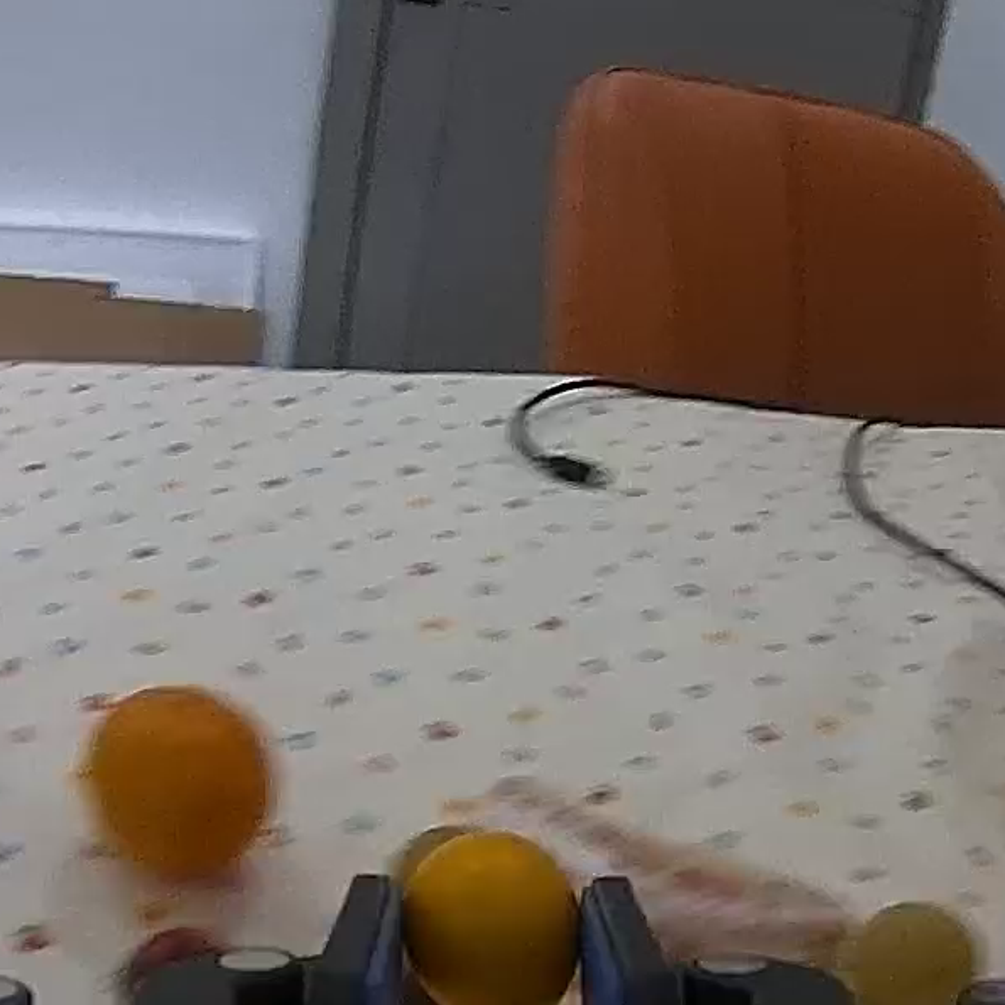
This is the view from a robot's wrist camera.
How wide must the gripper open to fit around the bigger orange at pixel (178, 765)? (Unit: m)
It's about 0.039 meters across.
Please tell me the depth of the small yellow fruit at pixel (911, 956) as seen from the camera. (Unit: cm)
Looks like 24.4 centimeters.
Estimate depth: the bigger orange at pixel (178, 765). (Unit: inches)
Maybe 9.7 inches.
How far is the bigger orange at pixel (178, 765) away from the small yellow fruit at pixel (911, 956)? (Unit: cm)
~15.5 centimeters
